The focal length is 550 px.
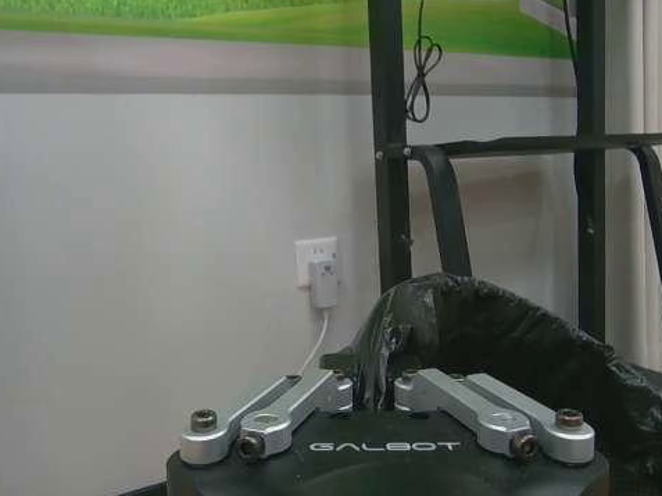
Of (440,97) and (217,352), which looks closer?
(217,352)

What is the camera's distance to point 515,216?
3.991ft

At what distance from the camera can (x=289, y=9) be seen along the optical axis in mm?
937

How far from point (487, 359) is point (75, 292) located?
2.355ft

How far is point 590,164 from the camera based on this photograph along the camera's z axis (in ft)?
3.77

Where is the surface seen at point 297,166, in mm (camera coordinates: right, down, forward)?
(-59, -145, 973)

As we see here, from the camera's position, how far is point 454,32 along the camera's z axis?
1.10 m

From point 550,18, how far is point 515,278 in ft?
1.93

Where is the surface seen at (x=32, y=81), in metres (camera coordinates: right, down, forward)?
(-0.425, -0.237, 0.778)

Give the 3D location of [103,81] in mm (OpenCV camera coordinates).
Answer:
(-341, -250, 820)

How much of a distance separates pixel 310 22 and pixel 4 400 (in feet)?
2.54

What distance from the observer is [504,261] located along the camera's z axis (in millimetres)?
1214

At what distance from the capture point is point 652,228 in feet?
3.42

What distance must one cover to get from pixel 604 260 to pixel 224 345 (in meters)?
0.82

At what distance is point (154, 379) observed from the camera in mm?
900

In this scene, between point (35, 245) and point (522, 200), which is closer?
point (35, 245)

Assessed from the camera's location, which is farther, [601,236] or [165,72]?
[601,236]

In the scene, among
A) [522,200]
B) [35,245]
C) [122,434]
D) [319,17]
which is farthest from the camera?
[522,200]

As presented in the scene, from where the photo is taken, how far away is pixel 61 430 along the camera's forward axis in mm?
845

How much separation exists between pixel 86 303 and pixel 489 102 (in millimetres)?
869

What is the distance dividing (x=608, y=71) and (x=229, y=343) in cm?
100.3

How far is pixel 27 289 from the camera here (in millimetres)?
804

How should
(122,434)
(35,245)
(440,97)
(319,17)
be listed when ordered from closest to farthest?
(35,245)
(122,434)
(319,17)
(440,97)
